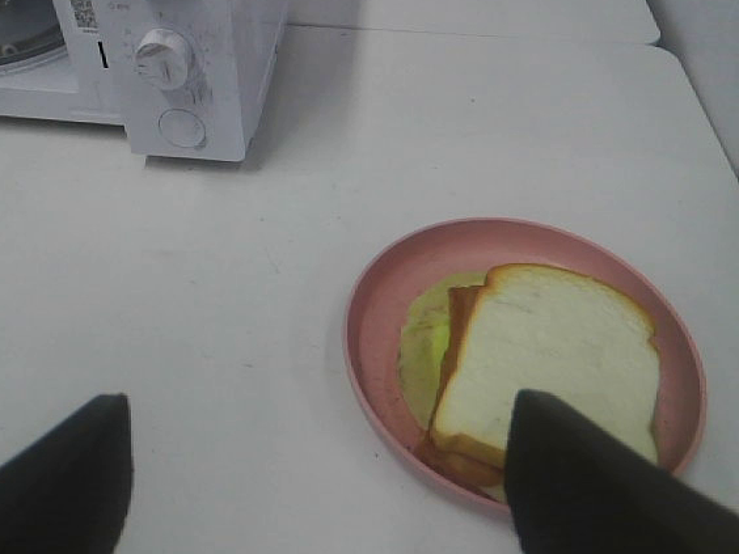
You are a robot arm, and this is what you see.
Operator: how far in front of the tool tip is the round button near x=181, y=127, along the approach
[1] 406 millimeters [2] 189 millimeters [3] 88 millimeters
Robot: 1
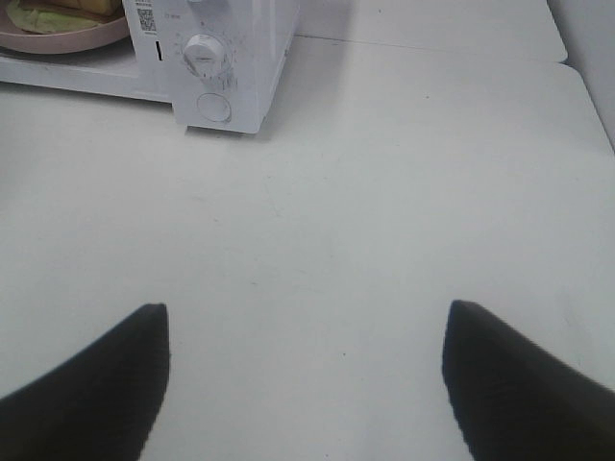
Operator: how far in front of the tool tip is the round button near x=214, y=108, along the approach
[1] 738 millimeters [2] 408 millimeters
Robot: 2
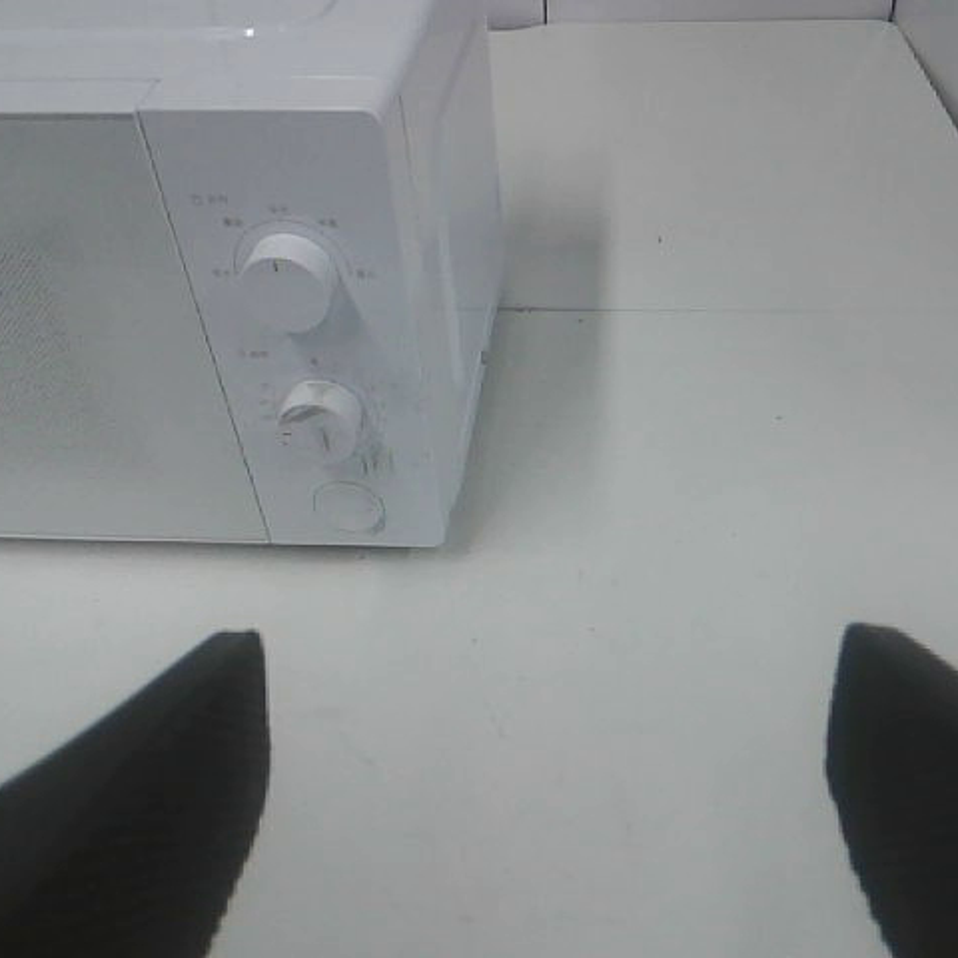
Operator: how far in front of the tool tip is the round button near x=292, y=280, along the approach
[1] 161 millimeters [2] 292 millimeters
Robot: 2
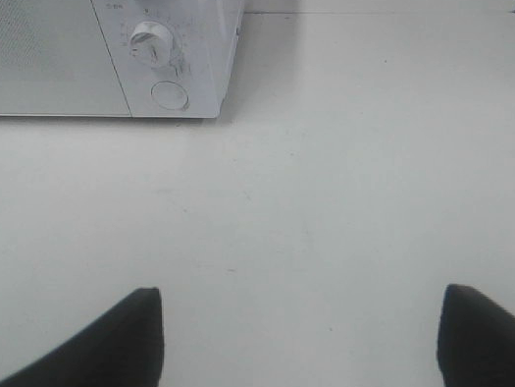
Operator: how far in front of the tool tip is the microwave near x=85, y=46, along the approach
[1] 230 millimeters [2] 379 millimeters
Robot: 2
